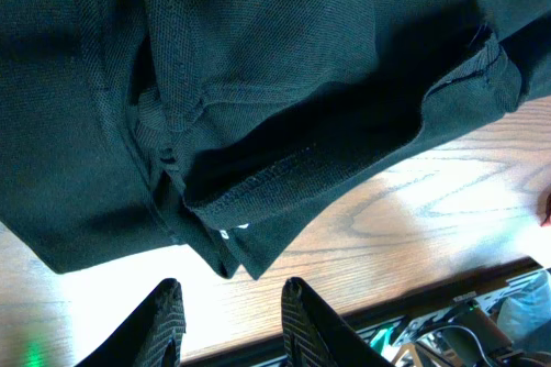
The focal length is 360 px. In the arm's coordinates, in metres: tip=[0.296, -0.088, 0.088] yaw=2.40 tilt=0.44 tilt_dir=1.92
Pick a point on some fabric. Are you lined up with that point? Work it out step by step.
Fabric: at (168, 107)
Going straight down, the gripper lands at: (162, 146)
Offset right in the image ≈ 0.004 m
Offset up in the image ≈ 0.020 m
Image right, in the arm's axes = (cos(yaw), sin(yaw)) = (cos(2.40), sin(2.40)) = (-0.737, 0.675)
Image up, in the arm's axes = (-sin(yaw), cos(yaw)) = (-0.675, -0.737)
Move = offset right × image right + offset up × image up = 0.004 × (-0.737, 0.675) + 0.020 × (-0.675, -0.737) = (-0.016, -0.012) m
Goal = tip + move = (0.296, -0.088) + (-0.016, -0.012) = (0.280, -0.100) m
Length of the move = √((-0.016)² + (-0.012)²) = 0.02000 m
Lined up (within 0.02 m)? 0.02000 ≥ 0.02, so no
